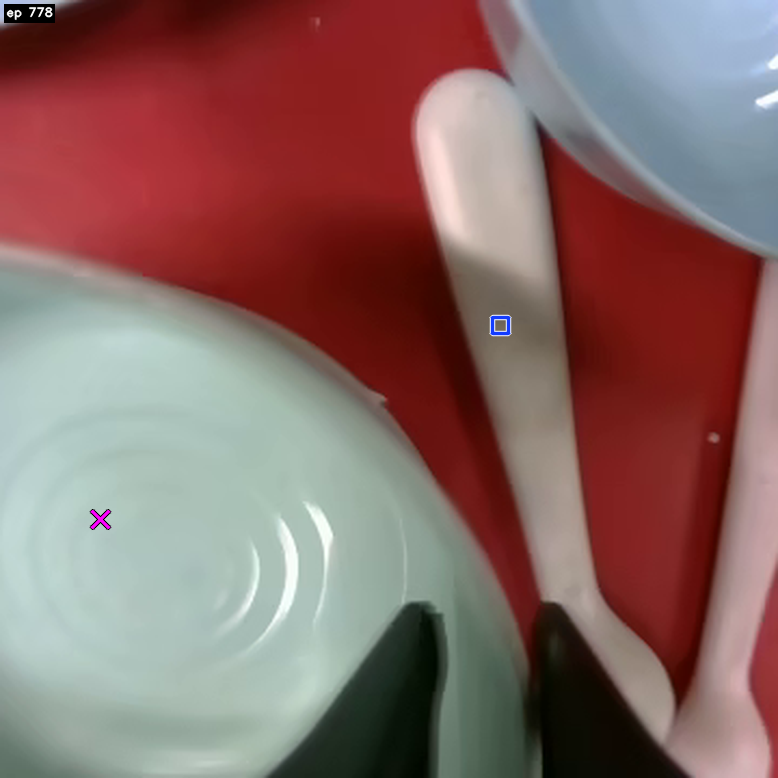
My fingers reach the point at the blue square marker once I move 0cm right, 2cm up and 5cm forward.
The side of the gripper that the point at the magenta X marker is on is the left.
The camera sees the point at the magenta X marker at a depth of 12cm.
